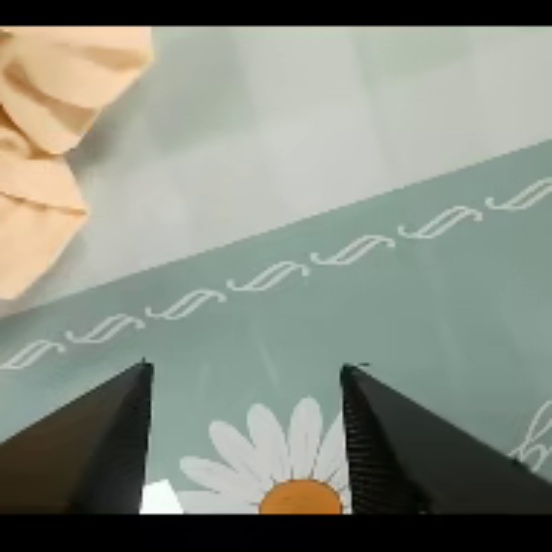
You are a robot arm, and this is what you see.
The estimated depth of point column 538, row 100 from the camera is 26 cm.
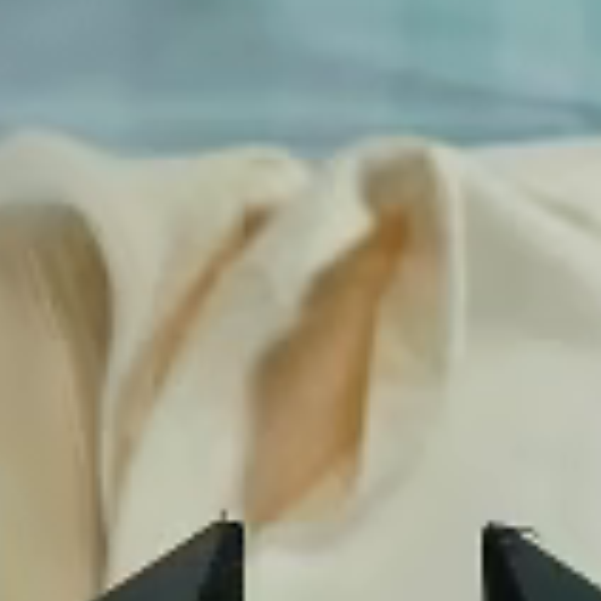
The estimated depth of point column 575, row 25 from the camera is 37 cm.
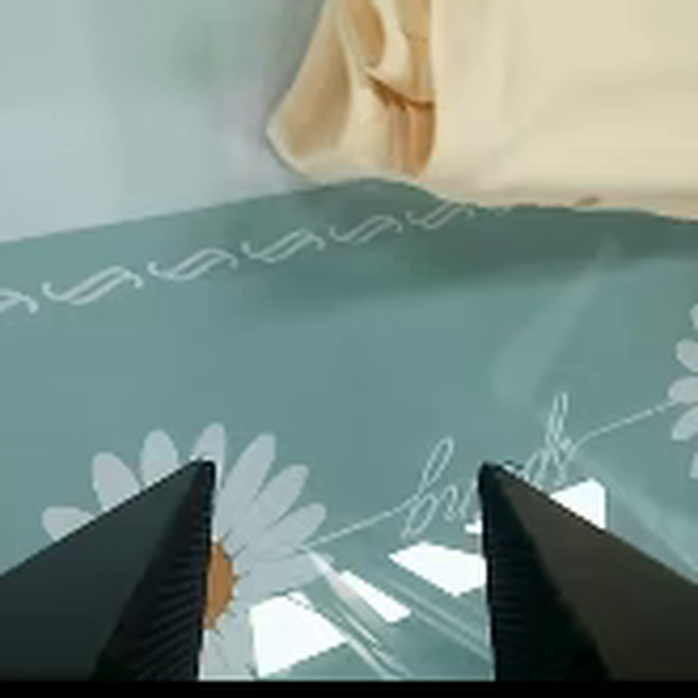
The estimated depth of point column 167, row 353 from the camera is 33 cm.
